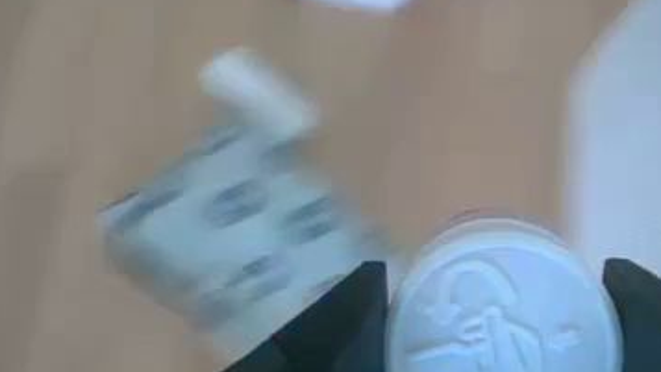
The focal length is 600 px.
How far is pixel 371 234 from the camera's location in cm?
38.8

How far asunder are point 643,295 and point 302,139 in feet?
1.13

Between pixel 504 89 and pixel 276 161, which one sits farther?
pixel 504 89

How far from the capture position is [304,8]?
18.01 inches

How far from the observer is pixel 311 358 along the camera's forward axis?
0.224 ft

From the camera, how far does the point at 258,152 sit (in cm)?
39.2

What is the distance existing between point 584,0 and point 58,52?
399mm

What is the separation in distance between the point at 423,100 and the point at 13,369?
1.039 ft

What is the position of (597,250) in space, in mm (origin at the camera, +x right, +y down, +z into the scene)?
(176, 43, 378)

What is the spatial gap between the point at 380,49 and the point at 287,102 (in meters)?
0.09

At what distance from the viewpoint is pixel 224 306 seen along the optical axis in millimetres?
359

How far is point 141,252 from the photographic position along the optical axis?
0.37m

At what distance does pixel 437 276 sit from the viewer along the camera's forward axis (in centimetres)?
8.8

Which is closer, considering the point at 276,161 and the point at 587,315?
the point at 587,315

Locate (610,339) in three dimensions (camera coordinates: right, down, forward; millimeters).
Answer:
(41, 23, 83)

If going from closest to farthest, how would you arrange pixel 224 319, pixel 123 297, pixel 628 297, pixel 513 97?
pixel 628 297 → pixel 224 319 → pixel 123 297 → pixel 513 97

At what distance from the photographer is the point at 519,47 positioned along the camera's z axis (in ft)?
1.52
